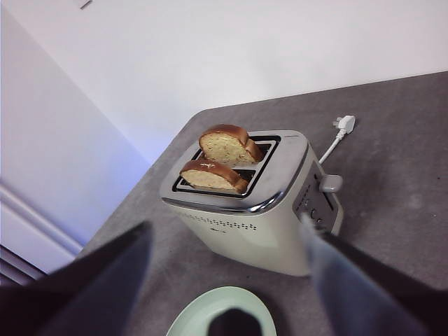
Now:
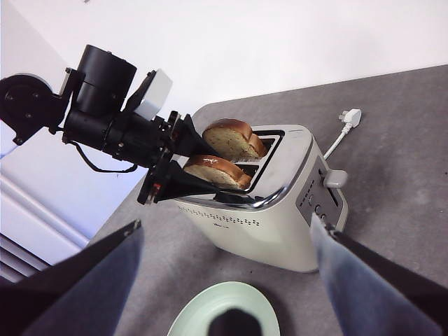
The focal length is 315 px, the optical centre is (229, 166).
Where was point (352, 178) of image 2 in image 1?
[347, 183]
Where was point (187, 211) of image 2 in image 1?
[184, 215]
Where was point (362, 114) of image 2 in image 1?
[356, 120]
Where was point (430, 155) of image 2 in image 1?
[423, 160]
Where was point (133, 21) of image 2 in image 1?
[129, 27]
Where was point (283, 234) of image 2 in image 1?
[279, 239]
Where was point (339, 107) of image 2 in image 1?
[334, 113]
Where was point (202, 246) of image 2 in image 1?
[198, 252]
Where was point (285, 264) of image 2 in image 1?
[281, 268]
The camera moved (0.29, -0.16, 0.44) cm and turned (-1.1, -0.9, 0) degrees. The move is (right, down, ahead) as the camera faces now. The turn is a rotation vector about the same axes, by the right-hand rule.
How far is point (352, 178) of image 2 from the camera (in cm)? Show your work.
Match in image 1: (347, 183)
Lens distortion: small
Without the rotation = (347, 183) rotated by (1.1, 0.9, 0) degrees = (353, 177)
Parallax in x = 353 − 352 = 1 px, too small to triangulate
Depth ≈ 58.1 cm
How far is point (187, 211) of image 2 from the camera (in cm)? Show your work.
Match in image 1: (184, 215)
Lens distortion: small
Without the rotation = (184, 215) rotated by (1.1, 0.9, 0) degrees = (189, 209)
Parallax in x = 189 − 187 = 2 px, too small to triangulate
Depth ≈ 51.3 cm
